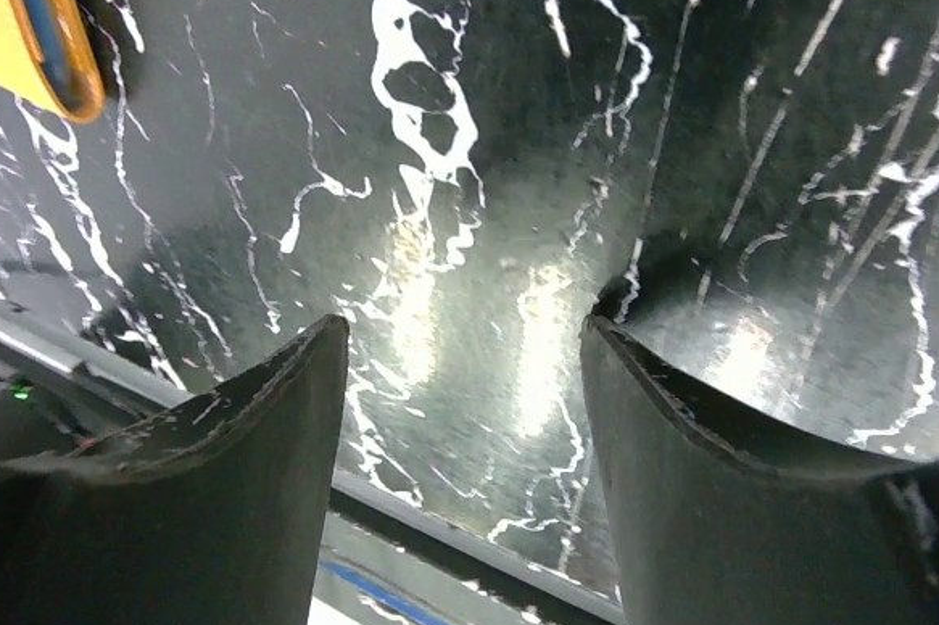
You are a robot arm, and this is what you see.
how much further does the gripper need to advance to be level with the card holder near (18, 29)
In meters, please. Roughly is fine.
0.07 meters
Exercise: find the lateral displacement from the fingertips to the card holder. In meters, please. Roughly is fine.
0.11 meters left
